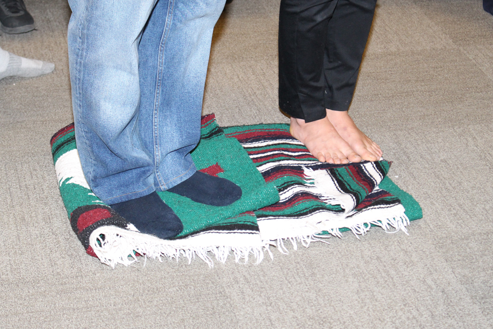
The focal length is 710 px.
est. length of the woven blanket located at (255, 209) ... 0.86 m
